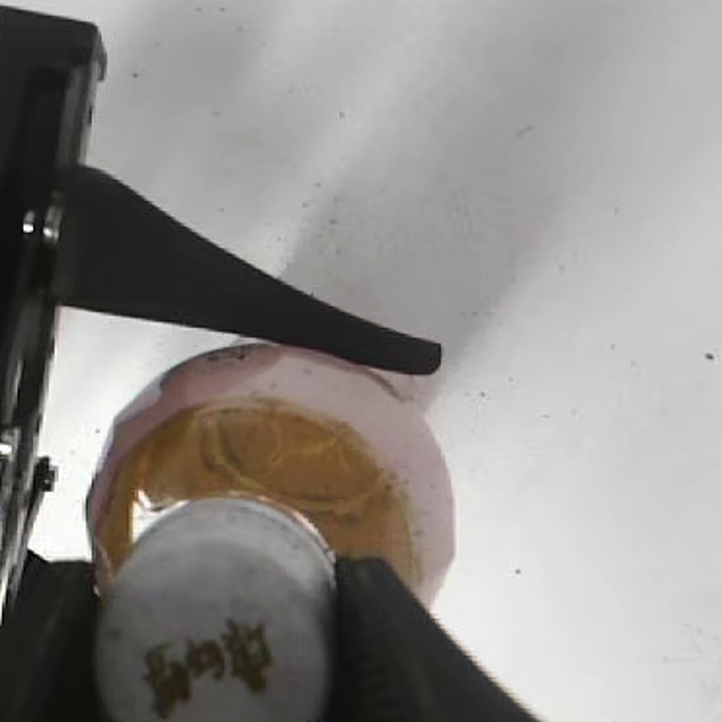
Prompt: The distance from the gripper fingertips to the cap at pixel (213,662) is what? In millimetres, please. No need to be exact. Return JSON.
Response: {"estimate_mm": 15}

